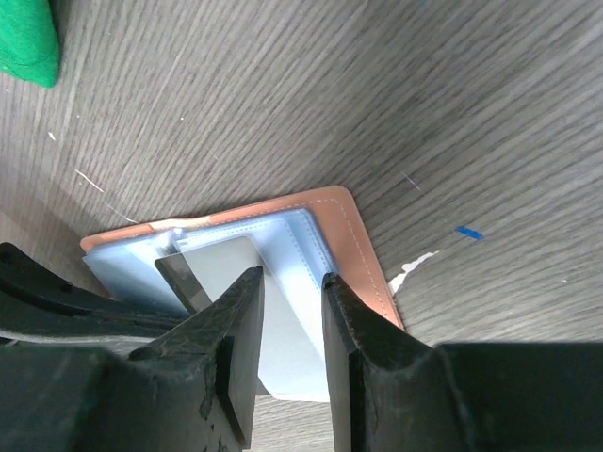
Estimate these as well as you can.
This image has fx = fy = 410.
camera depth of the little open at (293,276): 6.3 in.
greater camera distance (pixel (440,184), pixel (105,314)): Pixel (105,314).
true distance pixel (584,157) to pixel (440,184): 1.3 in.
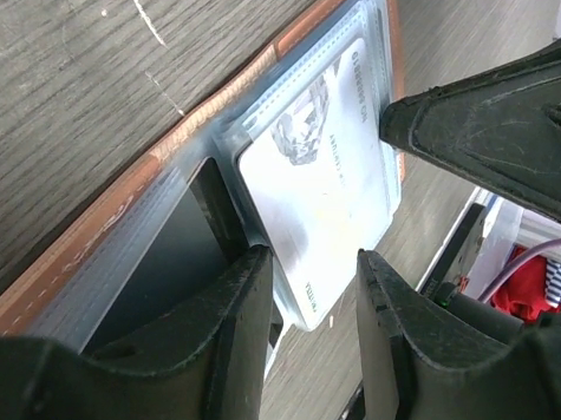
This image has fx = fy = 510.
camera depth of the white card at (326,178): 5.9 in.
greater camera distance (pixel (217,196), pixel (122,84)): Pixel (217,196).
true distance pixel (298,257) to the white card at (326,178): 1.0 in.
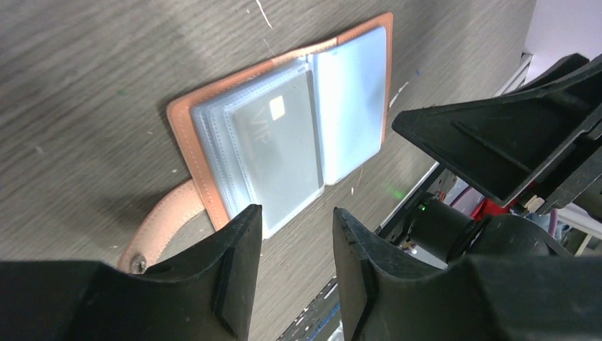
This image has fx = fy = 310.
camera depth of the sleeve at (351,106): 7.8 in.
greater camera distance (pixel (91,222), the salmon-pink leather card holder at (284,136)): The salmon-pink leather card holder at (284,136).
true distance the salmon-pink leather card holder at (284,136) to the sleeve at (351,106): 2.1 in.
